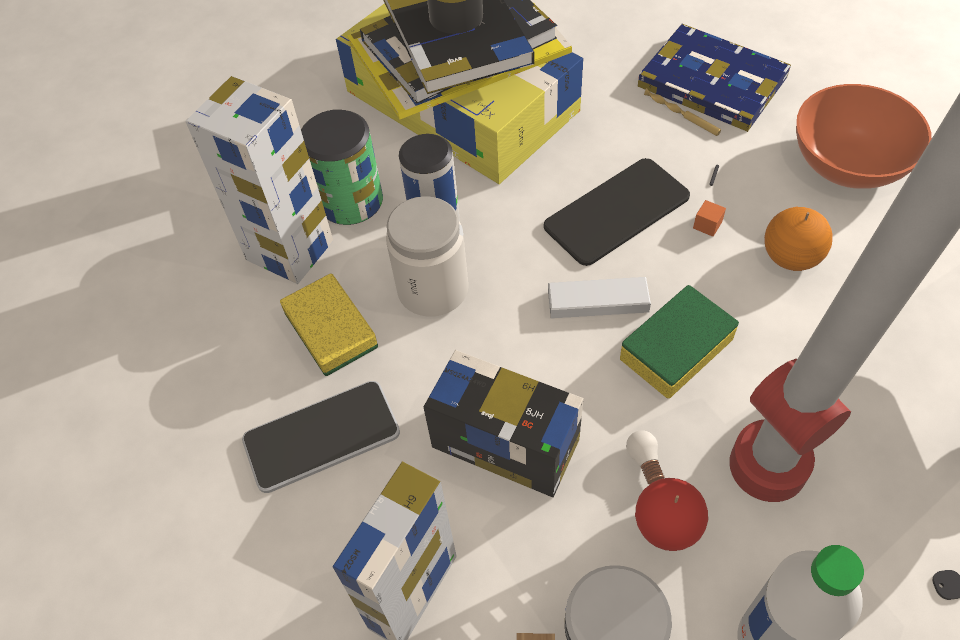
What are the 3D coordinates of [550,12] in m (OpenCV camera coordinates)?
(0.093, -0.407, 1.190)

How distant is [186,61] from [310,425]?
581 millimetres

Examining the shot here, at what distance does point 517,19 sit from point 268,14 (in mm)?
391

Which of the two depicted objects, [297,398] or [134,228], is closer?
[297,398]

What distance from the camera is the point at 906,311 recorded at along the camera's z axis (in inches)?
35.69

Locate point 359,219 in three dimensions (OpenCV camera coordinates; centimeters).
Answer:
(-13.3, -11.1, 99.6)

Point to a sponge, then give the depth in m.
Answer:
[329,324], 0.902 m

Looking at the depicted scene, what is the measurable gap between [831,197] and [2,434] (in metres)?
0.897

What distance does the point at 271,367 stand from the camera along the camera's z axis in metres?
0.907

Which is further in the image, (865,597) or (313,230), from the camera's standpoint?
(313,230)

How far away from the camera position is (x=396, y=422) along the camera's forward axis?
85.7 centimetres

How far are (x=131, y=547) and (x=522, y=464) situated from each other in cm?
36.0

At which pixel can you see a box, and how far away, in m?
[262,176], 0.828 m

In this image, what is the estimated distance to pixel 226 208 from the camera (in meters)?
0.908

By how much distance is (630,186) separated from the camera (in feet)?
3.297

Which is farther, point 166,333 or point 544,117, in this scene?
point 544,117

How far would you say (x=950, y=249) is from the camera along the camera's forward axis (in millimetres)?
946

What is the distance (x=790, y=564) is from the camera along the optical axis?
0.630m

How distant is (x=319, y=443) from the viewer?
2.782 feet
